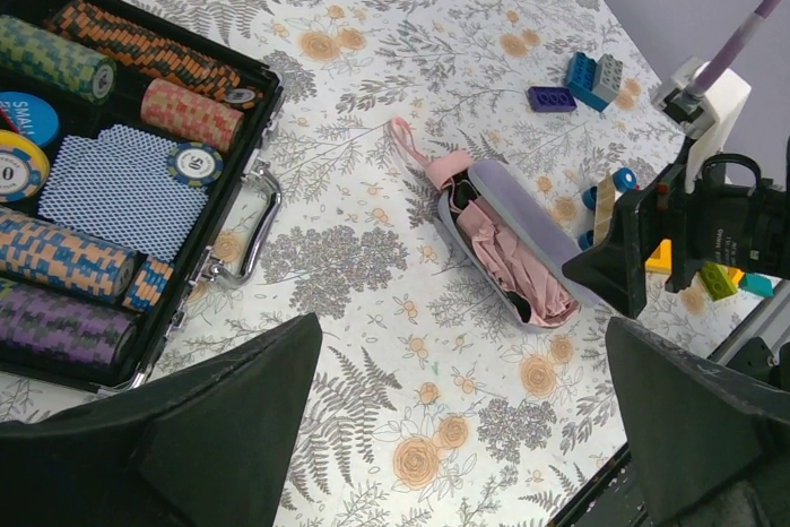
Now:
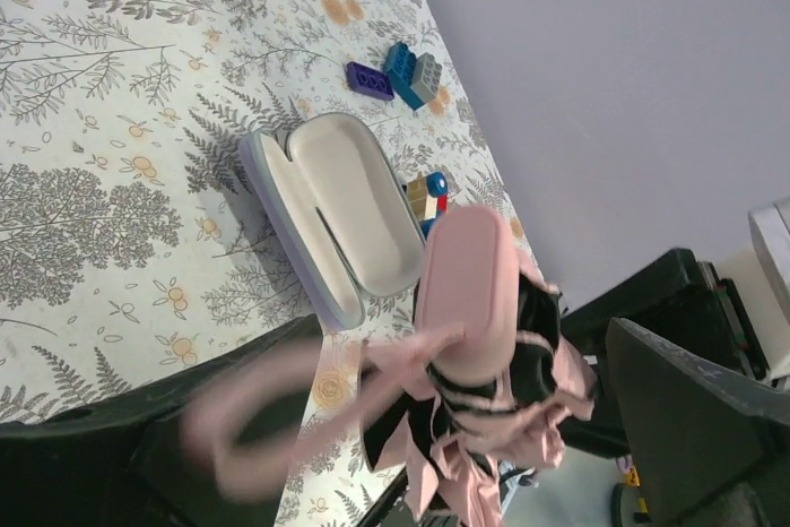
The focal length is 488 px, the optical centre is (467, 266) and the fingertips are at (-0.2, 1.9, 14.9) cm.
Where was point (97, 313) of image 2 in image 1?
[361, 323]
